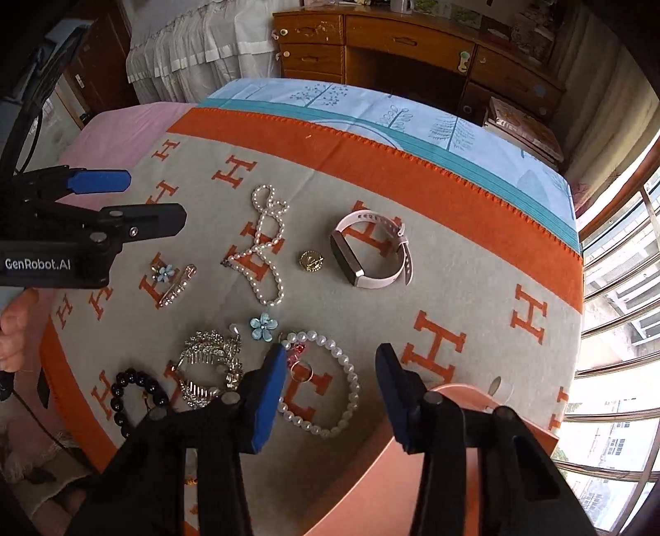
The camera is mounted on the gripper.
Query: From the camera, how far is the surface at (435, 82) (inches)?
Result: About 27.6 inches.
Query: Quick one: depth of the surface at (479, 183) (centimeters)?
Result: About 23.7 centimeters.
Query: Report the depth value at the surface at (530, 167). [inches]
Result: About 9.9 inches.
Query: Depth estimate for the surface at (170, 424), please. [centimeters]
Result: About 6.2 centimeters.
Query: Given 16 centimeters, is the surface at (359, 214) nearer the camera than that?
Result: Nope.
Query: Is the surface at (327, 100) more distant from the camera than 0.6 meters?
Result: Nope.
